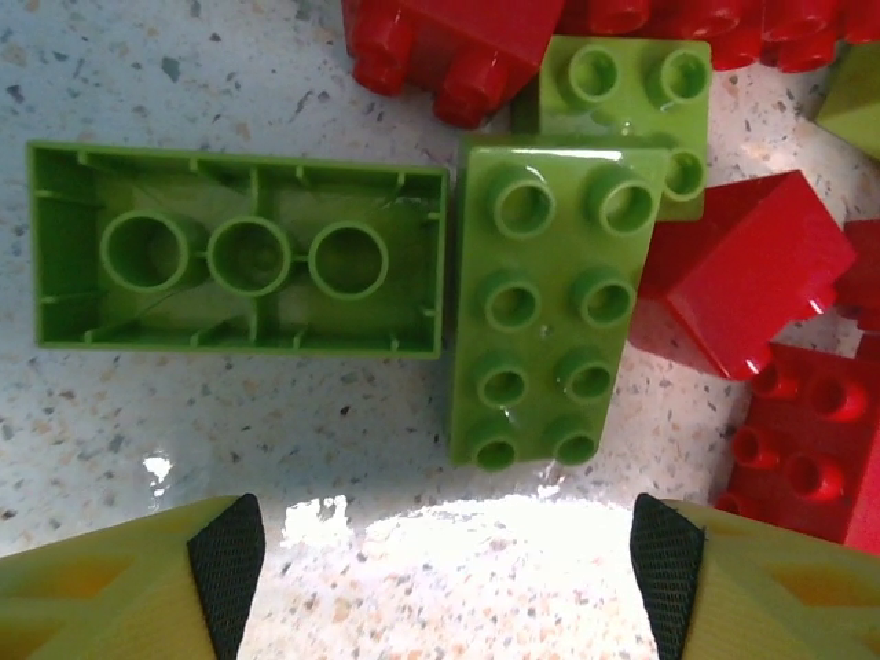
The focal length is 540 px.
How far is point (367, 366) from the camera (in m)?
0.112
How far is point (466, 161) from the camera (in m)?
0.080
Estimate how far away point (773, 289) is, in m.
0.088
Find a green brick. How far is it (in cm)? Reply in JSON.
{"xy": [169, 250], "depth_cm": 9.7}
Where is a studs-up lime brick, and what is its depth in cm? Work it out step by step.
Pixel: (637, 92)
Endpoints: (511, 121), (706, 131)
Apparent span = sqrt((706 - 511)^2 + (131 - 121)^2) = 195 px
Physical span: about 3.5 cm
Distance = focal length * physical span / apparent span = 540 * 3.5 / 195 = 9.7 cm
